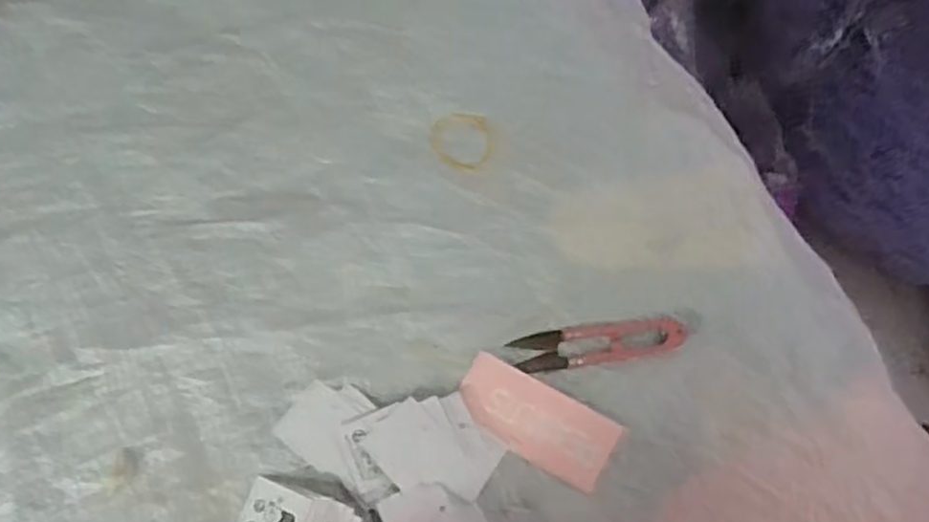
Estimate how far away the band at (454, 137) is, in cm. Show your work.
Opposite edges: (429, 142), (494, 142)
Real size ~ 4.0 cm
Size in the image = 494 - 429 = 65 px
Focal length ~ 750 px
Distance from the camera = focal length * real size / size in the image = 750 * 4.0 / 65 = 46.2 cm
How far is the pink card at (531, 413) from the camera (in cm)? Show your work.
Opposite edges: (461, 380), (608, 461)
Real size ~ 9.9 cm
Size in the image = sqrt((608 - 461)**2 + (461 - 380)**2) = 168 px
Distance from the camera = focal length * real size / size in the image = 750 * 9.9 / 168 = 44.2 cm
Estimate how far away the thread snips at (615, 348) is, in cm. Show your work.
Opposite edges: (506, 347), (681, 322)
Real size ~ 10.6 cm
Size in the image = sqrt((681 - 506)**2 + (347 - 322)**2) = 177 px
Distance from the camera = focal length * real size / size in the image = 750 * 10.6 / 177 = 44.9 cm
